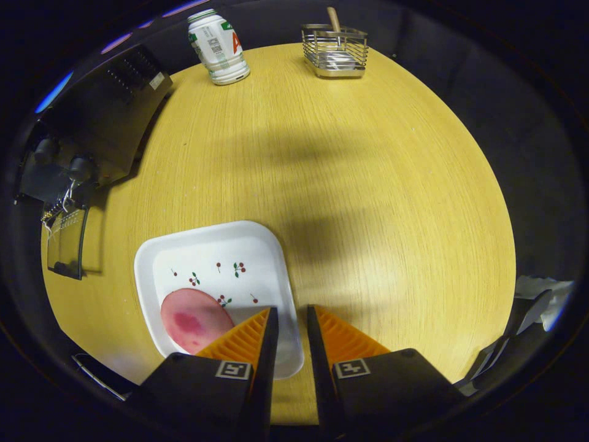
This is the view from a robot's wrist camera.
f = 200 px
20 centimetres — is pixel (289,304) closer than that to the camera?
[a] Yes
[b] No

a

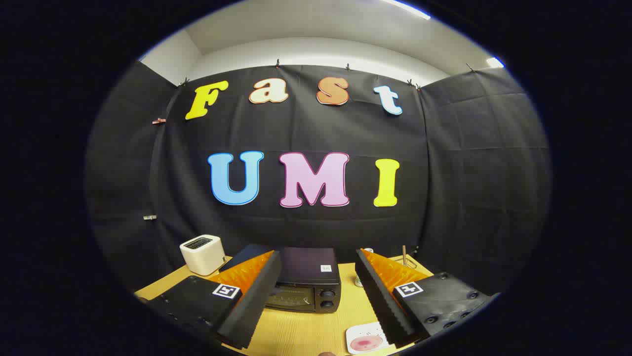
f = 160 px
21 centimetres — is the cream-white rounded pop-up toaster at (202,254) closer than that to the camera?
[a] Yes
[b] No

b

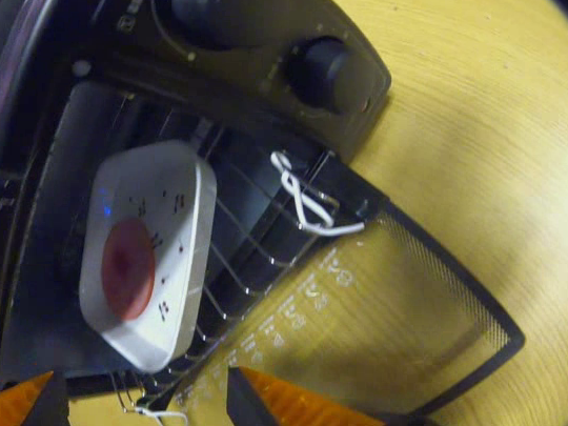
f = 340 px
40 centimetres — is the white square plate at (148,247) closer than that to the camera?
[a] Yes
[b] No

a

